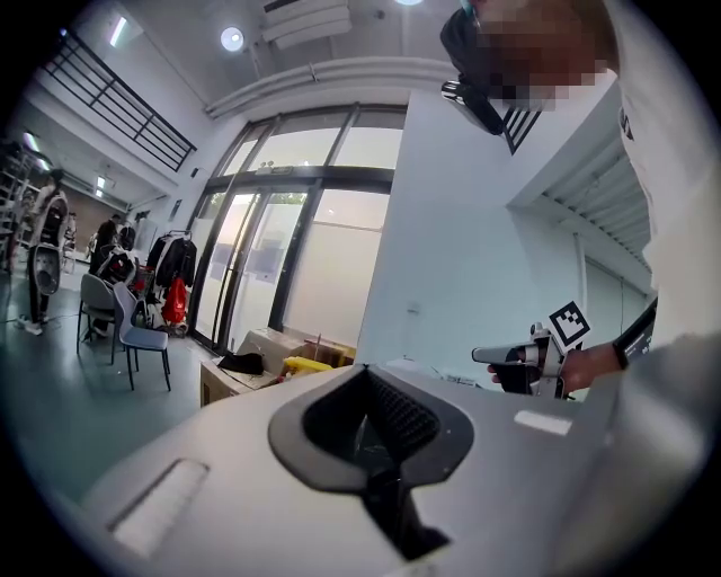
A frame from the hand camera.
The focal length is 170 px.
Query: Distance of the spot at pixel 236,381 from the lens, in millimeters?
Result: roughly 845 mm
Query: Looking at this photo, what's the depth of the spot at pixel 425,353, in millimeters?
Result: roughly 1201 mm
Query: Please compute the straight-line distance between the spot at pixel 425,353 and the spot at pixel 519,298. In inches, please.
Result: roughly 38 in
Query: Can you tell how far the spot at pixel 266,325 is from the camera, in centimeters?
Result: roughly 172 cm
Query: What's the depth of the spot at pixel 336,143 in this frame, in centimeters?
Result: roughly 202 cm
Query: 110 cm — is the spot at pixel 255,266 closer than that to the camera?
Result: no
